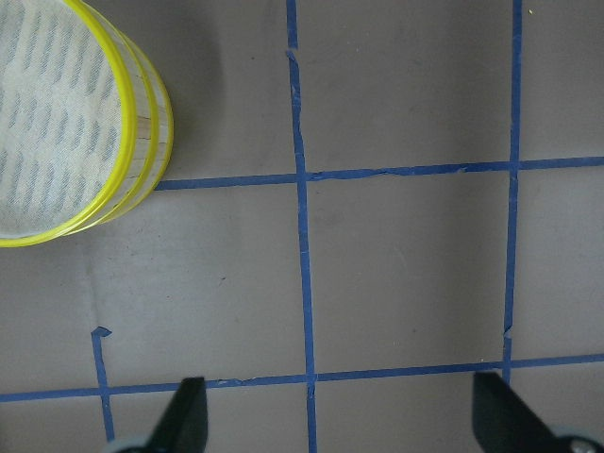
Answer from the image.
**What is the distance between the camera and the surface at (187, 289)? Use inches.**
19.7 inches

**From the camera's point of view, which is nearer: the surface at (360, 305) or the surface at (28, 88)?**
the surface at (28, 88)

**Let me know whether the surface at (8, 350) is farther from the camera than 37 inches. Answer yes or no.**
no

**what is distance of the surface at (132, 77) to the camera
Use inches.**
14.2 inches

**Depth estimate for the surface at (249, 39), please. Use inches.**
18.0 inches

